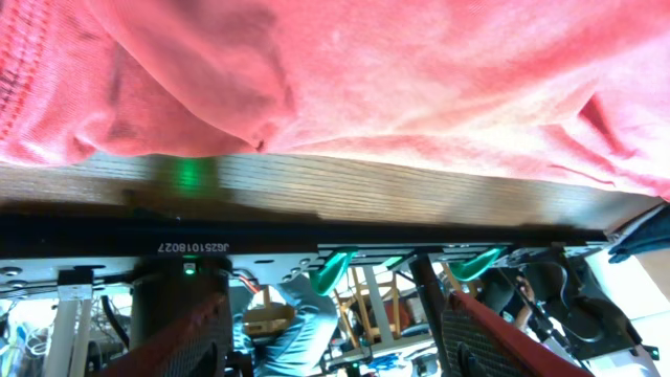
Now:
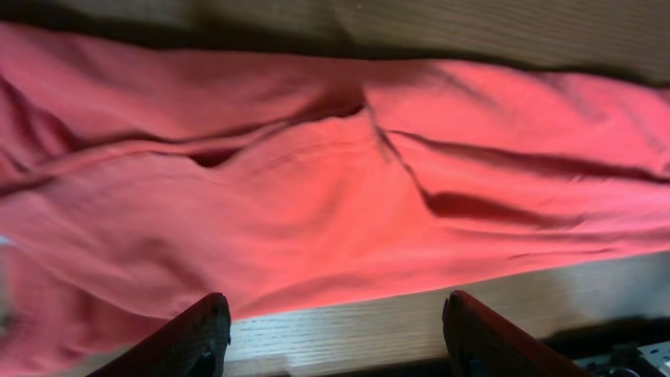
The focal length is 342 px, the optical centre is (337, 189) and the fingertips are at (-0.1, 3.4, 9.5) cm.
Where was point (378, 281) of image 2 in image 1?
[445, 152]
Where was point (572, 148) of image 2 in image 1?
out of view
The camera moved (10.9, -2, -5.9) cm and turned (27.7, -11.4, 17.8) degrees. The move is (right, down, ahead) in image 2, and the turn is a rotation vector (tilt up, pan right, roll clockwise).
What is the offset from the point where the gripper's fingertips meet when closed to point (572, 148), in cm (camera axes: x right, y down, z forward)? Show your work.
Same point in image 1: out of view, so can't triangulate
Depth by eye ~ 26.5 cm
Right of the camera ~ 18.5 cm
Down from the camera ~ -3.2 cm
Offset = (right, down, depth) - fingertips = (18.5, -3.2, 26.5) - (-0.1, 3.4, 9.5) = (18.6, -6.6, 17.0) cm
Between the fingers? no
